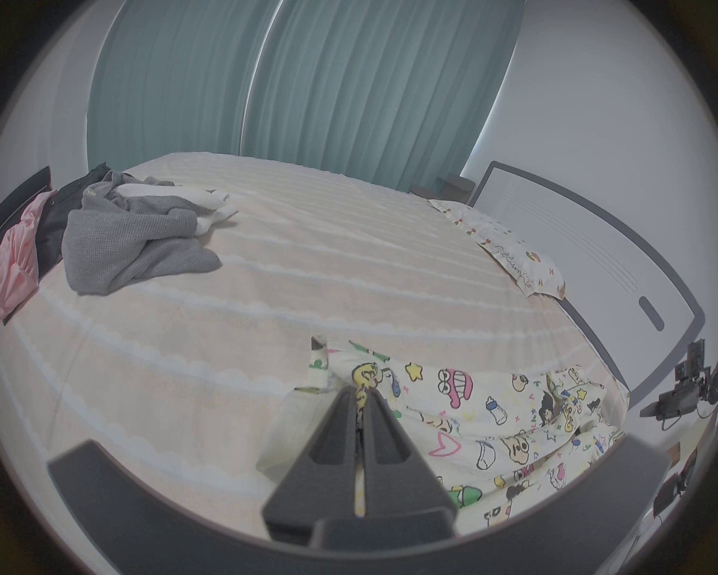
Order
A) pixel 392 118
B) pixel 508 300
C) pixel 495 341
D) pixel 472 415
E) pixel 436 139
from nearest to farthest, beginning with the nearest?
1. pixel 472 415
2. pixel 495 341
3. pixel 508 300
4. pixel 392 118
5. pixel 436 139

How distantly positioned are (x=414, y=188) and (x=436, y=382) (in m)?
1.622

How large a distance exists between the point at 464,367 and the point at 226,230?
41.5cm

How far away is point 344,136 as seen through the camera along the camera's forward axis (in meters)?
1.070

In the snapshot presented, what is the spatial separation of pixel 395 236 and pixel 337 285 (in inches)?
10.90

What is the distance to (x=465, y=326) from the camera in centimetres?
27.7

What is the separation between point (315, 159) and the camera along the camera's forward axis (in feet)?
3.719

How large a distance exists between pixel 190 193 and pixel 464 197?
154.4 cm

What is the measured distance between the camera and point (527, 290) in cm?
47.8

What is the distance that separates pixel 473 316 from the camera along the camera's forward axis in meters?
0.306

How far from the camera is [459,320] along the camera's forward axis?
284 millimetres

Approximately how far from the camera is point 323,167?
3.899ft

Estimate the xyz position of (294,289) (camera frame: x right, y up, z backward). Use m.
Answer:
(-0.076, -0.002, -0.231)

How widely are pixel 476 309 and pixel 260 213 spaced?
469 millimetres

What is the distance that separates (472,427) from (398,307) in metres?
0.171

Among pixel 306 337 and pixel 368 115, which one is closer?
pixel 306 337

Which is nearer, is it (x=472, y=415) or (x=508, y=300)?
(x=472, y=415)

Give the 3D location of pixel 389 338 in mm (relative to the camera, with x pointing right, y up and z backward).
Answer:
(37, -57, -217)

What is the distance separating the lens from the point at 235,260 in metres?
0.237

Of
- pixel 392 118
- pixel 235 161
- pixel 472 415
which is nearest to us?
pixel 472 415

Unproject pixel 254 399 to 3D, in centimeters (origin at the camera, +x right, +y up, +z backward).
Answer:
(-8.1, -8.8, -12.9)

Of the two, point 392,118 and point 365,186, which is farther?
point 392,118

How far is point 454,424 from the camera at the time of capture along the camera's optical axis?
14.7 cm
